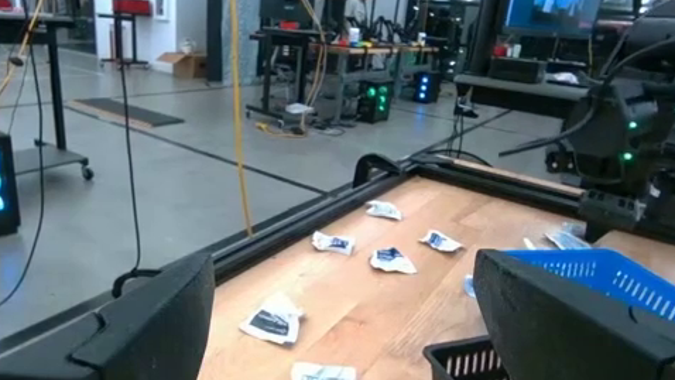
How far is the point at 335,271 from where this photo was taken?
471 millimetres

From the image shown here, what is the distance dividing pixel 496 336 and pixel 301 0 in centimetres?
424.7

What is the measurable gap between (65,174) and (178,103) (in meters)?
1.763

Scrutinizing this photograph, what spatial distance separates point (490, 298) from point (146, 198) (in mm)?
2337

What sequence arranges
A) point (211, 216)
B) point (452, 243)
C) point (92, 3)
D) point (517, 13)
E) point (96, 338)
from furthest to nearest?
point (92, 3) > point (211, 216) > point (517, 13) > point (452, 243) > point (96, 338)

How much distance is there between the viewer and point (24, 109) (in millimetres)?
3180

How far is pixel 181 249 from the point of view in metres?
1.815

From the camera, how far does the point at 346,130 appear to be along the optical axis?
3.898 meters

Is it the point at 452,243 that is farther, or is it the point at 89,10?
the point at 89,10

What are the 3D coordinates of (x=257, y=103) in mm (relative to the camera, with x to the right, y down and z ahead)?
(-754, -809, 4244)

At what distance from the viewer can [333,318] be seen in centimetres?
39.5

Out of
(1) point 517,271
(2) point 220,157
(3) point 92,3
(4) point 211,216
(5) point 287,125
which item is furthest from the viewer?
(3) point 92,3

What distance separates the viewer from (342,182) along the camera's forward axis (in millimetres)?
2715

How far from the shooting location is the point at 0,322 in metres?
1.324

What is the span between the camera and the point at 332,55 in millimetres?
3939

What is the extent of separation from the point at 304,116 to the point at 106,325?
370.9cm

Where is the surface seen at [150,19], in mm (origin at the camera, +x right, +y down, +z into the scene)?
(-2040, -1863, 4795)

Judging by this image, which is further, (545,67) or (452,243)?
(545,67)

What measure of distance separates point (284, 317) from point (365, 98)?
3858 millimetres

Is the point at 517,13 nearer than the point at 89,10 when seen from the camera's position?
Yes

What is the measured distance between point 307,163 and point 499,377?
270.1 cm

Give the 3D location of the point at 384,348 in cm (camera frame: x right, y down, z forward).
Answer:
(3.7, 12.6, 36.8)

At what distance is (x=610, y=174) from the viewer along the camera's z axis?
497 mm
